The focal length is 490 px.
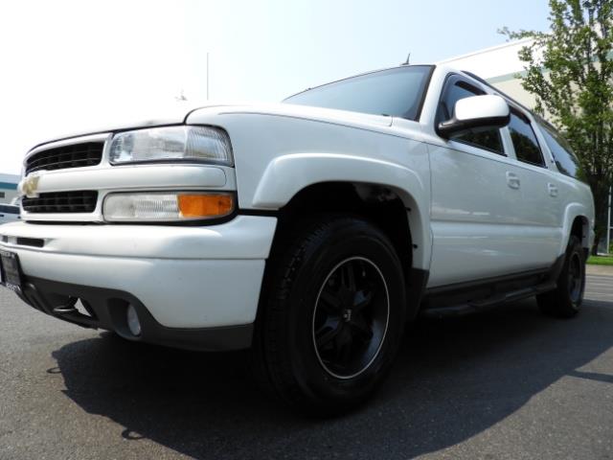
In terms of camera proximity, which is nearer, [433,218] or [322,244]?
[322,244]

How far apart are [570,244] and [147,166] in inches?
161

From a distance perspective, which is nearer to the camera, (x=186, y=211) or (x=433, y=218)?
(x=186, y=211)

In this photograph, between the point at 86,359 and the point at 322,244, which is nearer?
the point at 322,244

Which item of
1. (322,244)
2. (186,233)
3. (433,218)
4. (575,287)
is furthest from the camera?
(575,287)

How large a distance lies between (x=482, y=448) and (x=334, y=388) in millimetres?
594

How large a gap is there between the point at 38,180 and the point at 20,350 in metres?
1.26

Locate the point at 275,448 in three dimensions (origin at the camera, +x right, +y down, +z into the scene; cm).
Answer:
(-11, 79, 177)

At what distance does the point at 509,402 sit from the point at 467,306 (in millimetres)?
640

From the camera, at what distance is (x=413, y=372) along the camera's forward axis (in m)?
2.72

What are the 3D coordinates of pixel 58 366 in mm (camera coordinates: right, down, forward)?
(-1321, 728, 2617)

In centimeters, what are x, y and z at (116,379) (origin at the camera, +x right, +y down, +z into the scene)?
(-94, 74, 243)

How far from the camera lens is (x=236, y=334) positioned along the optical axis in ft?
5.69

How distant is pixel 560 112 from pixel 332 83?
13295mm

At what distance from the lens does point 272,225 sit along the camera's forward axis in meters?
1.79

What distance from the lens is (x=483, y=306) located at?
2.93 metres

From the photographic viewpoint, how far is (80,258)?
1.79 m

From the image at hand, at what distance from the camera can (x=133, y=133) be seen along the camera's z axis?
1846mm

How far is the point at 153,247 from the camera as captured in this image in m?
1.63

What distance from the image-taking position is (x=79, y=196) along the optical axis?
6.45 feet

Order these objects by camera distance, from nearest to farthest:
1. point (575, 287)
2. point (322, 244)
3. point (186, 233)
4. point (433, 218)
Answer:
1. point (186, 233)
2. point (322, 244)
3. point (433, 218)
4. point (575, 287)

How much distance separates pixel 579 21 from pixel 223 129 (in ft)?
53.5

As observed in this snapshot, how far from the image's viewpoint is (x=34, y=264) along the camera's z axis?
1.99m
